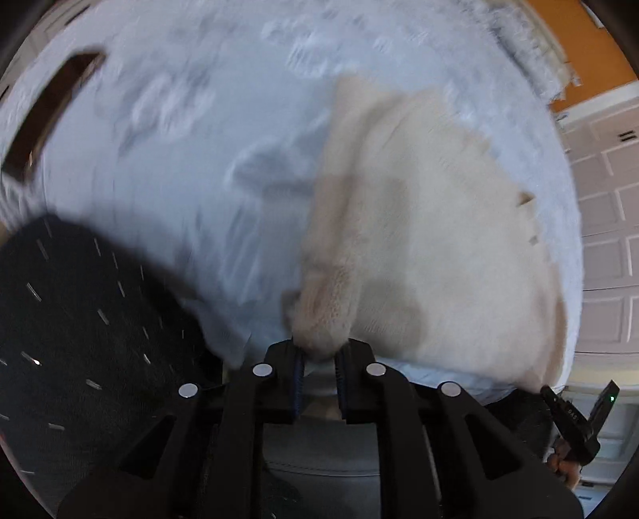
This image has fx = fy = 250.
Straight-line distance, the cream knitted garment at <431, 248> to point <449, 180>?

3.3 inches

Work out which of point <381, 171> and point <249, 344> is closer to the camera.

Point <249, 344>

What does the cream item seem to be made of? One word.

Fabric

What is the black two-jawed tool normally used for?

Gripping and picking things up

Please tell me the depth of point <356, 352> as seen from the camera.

3.6 inches

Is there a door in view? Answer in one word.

Yes

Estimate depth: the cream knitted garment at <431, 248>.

7.8 inches

